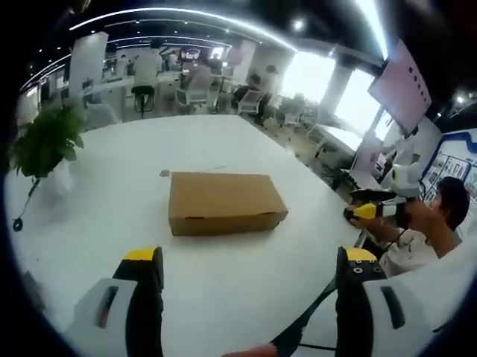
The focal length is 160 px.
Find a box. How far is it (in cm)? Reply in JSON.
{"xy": [209, 204], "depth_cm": 36.0}
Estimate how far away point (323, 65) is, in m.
3.227
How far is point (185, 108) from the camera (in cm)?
239.7
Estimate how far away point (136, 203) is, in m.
0.387
